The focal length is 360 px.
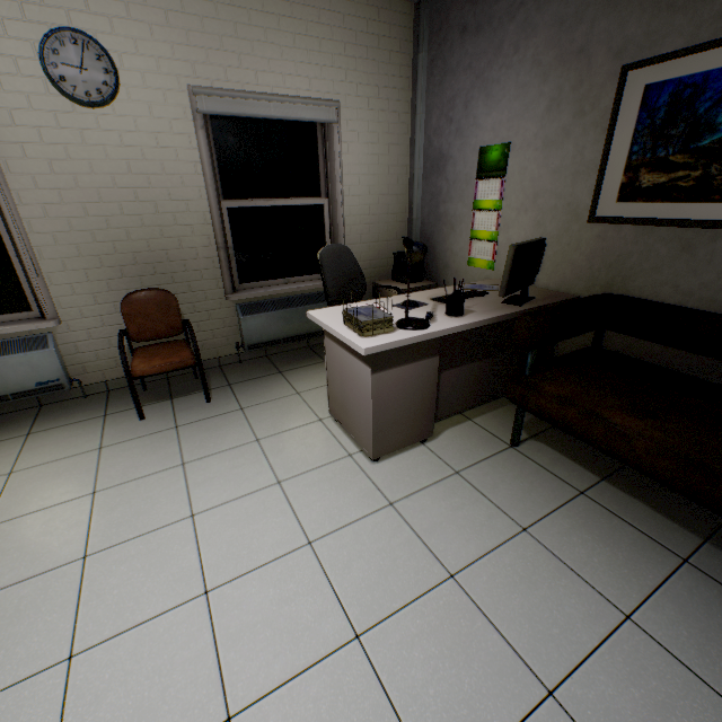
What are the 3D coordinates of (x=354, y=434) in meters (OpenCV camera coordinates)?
(-0.04, 0.51, 2.50)

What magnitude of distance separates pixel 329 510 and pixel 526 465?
1289 millimetres

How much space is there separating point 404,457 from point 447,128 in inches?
124

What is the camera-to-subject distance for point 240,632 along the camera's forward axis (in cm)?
147

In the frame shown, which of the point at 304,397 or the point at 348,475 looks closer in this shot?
the point at 348,475

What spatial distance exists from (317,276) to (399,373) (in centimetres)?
233

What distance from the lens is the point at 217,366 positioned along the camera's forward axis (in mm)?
3803

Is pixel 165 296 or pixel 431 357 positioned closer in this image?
pixel 431 357

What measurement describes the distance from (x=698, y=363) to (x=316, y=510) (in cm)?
248

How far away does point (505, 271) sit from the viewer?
240cm

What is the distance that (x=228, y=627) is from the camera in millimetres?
1491

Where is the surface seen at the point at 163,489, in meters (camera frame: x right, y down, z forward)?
(-1.22, 0.79, 2.22)

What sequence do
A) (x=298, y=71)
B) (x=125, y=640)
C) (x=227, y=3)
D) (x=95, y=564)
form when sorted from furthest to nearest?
(x=298, y=71)
(x=227, y=3)
(x=95, y=564)
(x=125, y=640)

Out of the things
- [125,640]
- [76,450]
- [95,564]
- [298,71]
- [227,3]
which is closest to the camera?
[125,640]

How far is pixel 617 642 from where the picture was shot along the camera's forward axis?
1.41 meters

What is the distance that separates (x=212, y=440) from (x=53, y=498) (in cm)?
93

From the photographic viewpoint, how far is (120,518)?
6.63 feet

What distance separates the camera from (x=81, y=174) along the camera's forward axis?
2777 mm

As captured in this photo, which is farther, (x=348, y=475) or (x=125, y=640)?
(x=348, y=475)

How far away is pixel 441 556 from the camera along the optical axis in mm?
1761

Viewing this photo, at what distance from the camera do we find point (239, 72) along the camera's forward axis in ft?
9.96

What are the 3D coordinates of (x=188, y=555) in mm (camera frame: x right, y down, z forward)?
(-857, 970, 1799)

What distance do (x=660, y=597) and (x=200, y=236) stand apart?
155 inches
